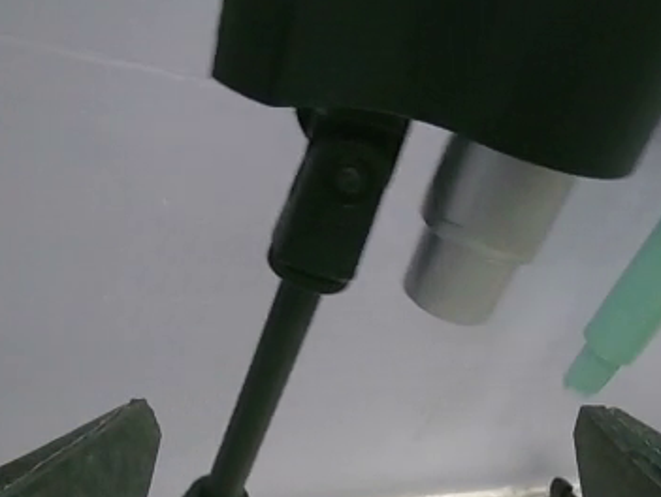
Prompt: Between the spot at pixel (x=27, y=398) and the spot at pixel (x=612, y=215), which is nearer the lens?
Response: spot at pixel (x=27, y=398)

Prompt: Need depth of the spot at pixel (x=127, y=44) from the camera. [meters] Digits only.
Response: 0.243

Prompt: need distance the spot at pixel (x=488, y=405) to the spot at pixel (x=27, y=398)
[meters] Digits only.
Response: 0.262

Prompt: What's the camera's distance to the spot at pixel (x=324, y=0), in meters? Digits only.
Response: 0.134

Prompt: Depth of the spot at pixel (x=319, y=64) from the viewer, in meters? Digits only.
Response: 0.139

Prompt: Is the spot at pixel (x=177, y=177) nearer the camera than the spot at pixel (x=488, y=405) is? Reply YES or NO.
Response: YES

